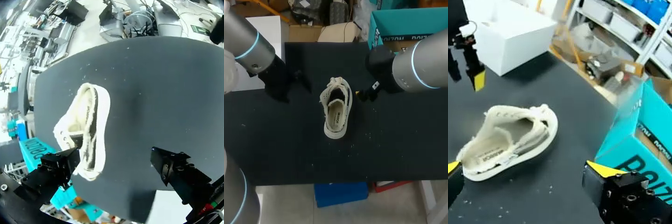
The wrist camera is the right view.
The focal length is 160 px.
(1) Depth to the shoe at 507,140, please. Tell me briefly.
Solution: I'd estimate 33.3 cm.
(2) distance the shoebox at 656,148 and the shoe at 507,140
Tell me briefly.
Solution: It's about 58.4 cm.
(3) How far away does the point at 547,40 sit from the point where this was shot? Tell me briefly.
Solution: 61.5 cm, roughly.
